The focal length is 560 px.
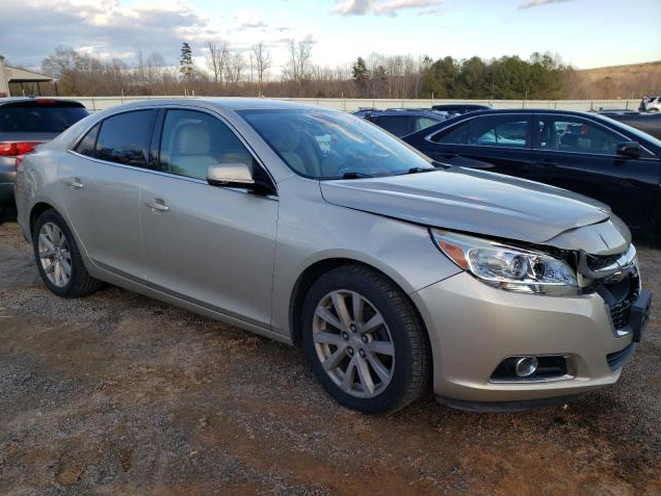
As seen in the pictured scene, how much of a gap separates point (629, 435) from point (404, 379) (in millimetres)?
1110

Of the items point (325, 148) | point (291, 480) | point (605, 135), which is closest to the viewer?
point (291, 480)

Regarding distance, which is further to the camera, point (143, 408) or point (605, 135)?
point (605, 135)

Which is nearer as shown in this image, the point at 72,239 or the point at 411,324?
the point at 411,324

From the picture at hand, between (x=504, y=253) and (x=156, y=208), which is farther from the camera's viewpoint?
(x=156, y=208)

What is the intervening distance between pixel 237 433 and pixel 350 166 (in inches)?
63.6

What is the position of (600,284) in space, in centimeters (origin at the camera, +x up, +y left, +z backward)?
(-17, -124, -258)

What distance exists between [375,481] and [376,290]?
805 mm

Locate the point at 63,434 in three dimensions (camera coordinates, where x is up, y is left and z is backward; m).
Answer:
(-0.88, 1.26, -2.65)

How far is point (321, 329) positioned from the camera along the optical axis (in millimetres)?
2892

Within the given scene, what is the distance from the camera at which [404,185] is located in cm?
301

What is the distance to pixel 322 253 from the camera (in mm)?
2713

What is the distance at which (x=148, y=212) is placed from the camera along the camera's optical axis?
11.6 feet

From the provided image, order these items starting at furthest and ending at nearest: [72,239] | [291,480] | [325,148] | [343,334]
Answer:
1. [72,239]
2. [325,148]
3. [343,334]
4. [291,480]

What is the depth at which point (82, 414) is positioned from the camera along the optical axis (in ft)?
9.24

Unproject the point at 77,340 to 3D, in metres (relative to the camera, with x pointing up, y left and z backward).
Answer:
(-0.62, 1.69, -3.73)

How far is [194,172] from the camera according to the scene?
11.1ft

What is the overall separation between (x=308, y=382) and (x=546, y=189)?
177 centimetres

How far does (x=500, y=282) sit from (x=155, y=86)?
67533 mm

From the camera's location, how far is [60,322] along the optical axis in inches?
159

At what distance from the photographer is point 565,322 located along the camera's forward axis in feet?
7.69

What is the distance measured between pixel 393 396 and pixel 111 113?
9.63 ft

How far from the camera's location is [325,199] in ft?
9.23
